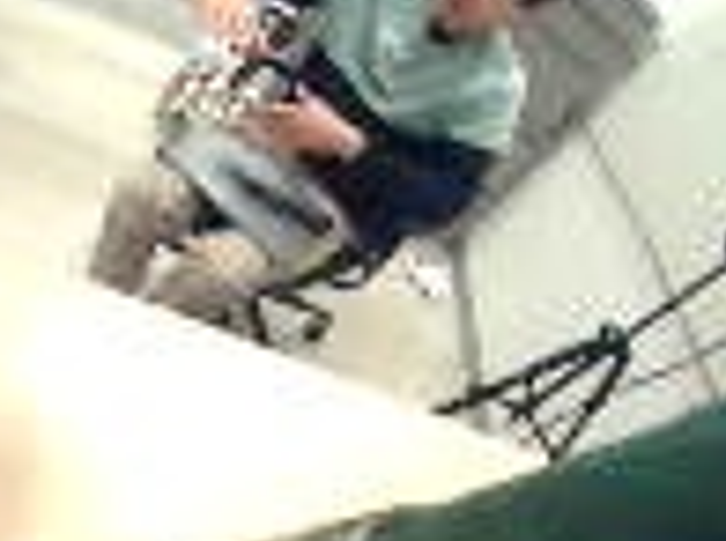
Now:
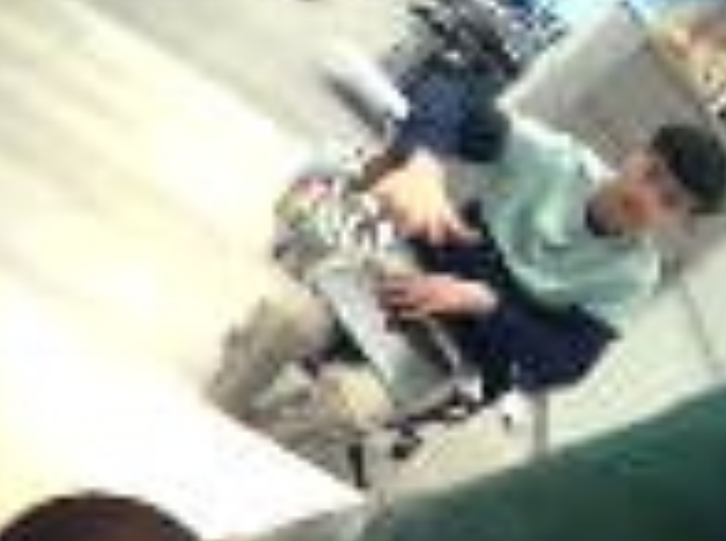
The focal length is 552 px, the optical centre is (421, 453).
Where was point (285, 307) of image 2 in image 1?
[148, 187]
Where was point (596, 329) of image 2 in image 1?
[468, 152]
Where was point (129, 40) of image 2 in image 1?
out of view
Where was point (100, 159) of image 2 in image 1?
out of view
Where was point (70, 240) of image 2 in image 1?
out of view
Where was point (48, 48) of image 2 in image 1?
out of view
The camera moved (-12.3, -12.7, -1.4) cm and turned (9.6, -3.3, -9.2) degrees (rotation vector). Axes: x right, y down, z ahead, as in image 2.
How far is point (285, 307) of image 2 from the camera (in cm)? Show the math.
In image 1: (148, 187)
Lens distortion: too large to triangulate
Depth by eye ~ 95.8 cm
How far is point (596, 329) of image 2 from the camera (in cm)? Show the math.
In image 1: (468, 152)
Lens distortion: too large to triangulate
Depth by eye ~ 107.2 cm
